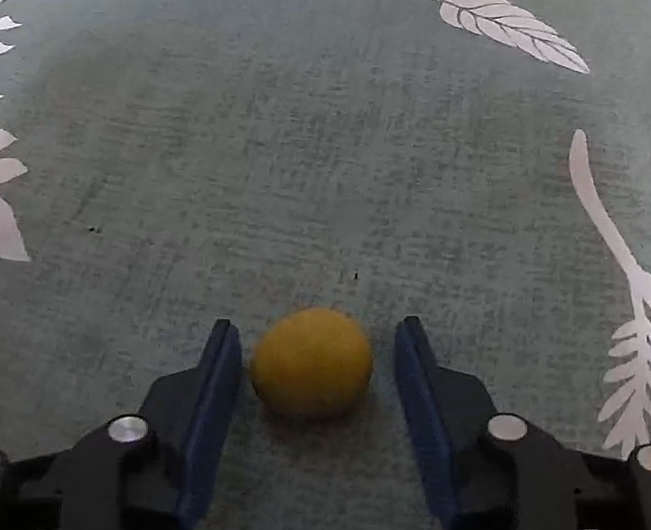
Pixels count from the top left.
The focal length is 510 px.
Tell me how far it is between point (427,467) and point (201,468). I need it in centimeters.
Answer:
3.9 cm.
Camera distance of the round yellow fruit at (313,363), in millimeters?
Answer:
110 mm.
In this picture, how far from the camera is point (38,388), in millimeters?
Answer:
124 mm.
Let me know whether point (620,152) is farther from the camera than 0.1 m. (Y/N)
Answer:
Y.
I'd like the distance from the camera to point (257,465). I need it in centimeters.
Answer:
11.4 cm.
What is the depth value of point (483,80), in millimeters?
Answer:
177 mm.
